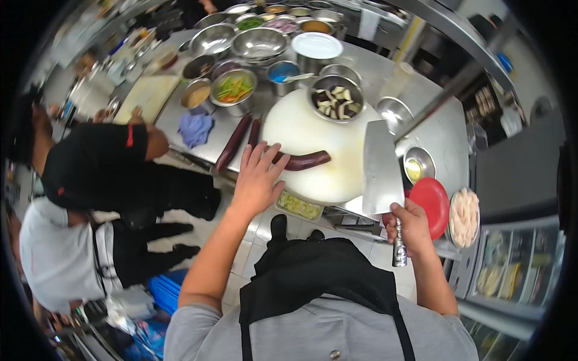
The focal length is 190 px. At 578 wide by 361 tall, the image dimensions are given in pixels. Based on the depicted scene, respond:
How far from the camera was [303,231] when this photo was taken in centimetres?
129.4

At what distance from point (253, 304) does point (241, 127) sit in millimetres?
524

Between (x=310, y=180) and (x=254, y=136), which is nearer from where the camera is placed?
(x=310, y=180)

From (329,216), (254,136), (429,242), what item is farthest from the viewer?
(329,216)

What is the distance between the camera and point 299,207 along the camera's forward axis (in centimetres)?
114.6

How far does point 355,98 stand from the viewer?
48.6 centimetres

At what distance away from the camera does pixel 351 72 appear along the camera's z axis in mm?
556

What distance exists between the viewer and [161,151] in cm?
42.2

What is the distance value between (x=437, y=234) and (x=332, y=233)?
944 mm

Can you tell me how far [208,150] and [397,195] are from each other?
0.582 m

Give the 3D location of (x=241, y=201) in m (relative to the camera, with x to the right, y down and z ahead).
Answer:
(-0.092, 0.026, 0.347)

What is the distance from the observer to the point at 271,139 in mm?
474

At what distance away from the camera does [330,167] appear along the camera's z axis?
0.463 metres

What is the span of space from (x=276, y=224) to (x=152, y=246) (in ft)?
4.017

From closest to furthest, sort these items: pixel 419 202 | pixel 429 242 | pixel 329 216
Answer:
pixel 429 242 < pixel 419 202 < pixel 329 216

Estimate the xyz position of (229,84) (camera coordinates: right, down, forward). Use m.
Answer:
(-0.203, -0.351, 0.536)

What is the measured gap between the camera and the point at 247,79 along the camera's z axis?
52.9 cm

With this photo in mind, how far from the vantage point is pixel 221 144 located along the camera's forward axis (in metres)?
0.603

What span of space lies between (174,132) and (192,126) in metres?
0.116

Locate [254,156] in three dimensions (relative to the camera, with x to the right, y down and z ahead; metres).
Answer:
(-0.072, -0.064, 0.376)

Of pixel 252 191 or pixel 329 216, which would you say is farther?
pixel 329 216

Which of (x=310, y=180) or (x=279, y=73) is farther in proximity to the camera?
(x=279, y=73)

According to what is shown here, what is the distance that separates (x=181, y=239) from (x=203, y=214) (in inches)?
14.66
